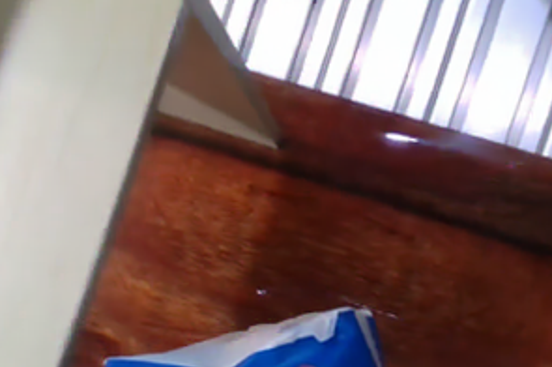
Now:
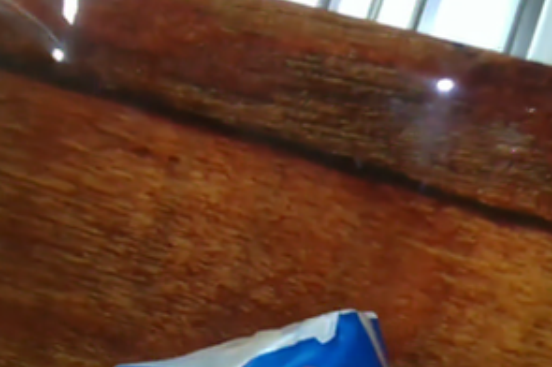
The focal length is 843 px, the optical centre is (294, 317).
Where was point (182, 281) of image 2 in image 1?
[420, 313]
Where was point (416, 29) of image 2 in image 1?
out of view
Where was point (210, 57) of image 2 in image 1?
[436, 174]
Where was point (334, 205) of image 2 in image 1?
[516, 268]
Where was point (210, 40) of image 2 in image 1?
[436, 163]
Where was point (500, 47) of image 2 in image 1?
out of view
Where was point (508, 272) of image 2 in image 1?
out of view
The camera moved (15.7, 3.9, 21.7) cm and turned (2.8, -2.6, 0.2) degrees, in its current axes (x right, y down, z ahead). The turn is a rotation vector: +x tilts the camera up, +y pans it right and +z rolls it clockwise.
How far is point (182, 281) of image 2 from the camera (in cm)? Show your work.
In image 1: (420, 313)
Lens distortion: small
Corrected for the turn = (420, 313) rotated by (-2.8, 2.6, -0.2) degrees = (460, 354)
Parallax in x = 460 − 182 = 278 px
Pixels from centre = 460 − 294 = 166 px
Depth = (focal length × move right − pixels from centre × move ahead) ÷ parallax = (843 × 15.7 − 166 × 21.7) ÷ 278 = (13235.1 − 3602.2) ÷ 278 = 9632.9 ÷ 278 = 34.7 cm
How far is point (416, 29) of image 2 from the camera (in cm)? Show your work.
In image 1: out of view, so can't triangulate
Estimated depth ≈ 34.1 cm
